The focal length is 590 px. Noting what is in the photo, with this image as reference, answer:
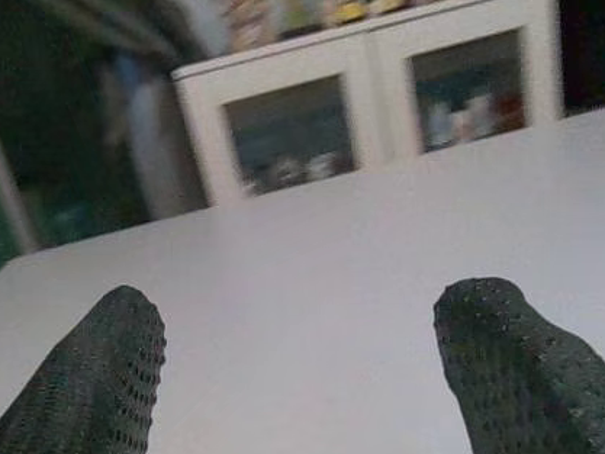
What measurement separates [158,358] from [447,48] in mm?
1078

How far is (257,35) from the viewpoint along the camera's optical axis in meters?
1.224

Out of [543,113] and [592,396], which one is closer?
[592,396]

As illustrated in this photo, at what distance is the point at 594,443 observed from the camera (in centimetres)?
6.2

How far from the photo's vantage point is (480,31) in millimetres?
1077

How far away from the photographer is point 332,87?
1056 mm

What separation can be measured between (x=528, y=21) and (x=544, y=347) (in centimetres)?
114.0

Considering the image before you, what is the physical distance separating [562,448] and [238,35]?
1.234 m

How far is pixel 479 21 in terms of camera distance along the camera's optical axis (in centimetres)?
107.2

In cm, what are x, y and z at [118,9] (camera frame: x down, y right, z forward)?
(-44.4, -37.9, 120.9)

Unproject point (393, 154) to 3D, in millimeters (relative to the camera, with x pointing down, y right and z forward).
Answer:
(-130, 164, 1103)

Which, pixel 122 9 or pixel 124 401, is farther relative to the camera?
pixel 122 9

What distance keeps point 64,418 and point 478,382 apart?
0.060 meters

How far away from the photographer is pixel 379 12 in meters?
1.273

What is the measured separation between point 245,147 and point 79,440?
3.322 feet

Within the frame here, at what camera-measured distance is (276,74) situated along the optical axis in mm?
1021

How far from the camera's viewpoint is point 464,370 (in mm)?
96

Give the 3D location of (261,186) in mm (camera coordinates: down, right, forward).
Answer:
(-73, -77, 1093)

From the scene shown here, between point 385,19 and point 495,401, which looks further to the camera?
point 385,19

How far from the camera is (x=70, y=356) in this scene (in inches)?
2.89

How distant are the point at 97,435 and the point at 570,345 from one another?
0.059 m
